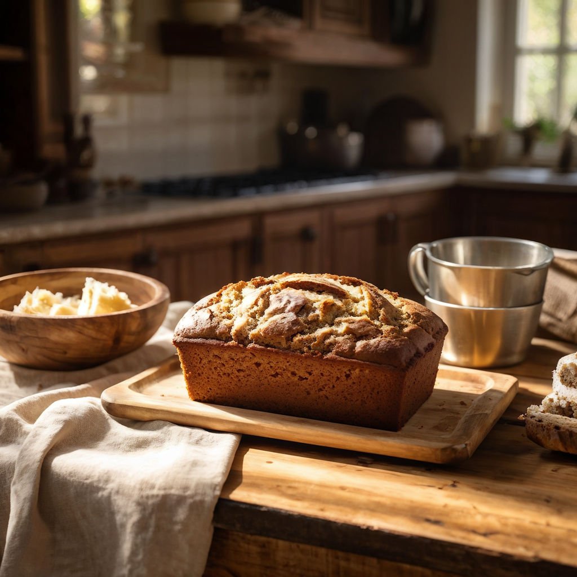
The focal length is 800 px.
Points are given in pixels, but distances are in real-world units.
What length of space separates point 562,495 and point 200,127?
3080 mm

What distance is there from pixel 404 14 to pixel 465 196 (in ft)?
3.31

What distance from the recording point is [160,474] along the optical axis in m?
0.84

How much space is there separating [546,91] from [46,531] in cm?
396

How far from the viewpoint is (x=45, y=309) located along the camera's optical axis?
3.85ft

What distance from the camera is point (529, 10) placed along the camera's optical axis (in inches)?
166

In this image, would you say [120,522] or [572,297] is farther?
[572,297]

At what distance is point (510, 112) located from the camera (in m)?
4.38

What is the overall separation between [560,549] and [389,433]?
10.1 inches

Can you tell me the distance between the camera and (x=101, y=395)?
102cm

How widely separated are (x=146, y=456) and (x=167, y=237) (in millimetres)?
1784

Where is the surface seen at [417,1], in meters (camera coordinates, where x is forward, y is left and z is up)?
(4.10, -0.66, 1.48)

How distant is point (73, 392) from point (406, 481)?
483 mm

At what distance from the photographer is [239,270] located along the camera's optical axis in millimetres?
2932

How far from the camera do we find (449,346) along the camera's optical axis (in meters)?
1.21

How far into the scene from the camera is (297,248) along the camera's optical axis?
3.15 meters

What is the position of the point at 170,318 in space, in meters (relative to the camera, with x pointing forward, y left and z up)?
(1.44, 0.21, -0.05)

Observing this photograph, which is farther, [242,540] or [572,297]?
[572,297]

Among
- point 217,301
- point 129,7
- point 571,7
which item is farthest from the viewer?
point 571,7

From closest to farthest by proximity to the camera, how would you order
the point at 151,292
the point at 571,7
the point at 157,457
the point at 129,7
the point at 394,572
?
the point at 394,572
the point at 157,457
the point at 151,292
the point at 129,7
the point at 571,7

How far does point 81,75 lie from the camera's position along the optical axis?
3043 millimetres

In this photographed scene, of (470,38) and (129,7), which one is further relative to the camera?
(470,38)

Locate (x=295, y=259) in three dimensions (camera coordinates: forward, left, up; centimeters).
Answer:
(316, -3, 12)
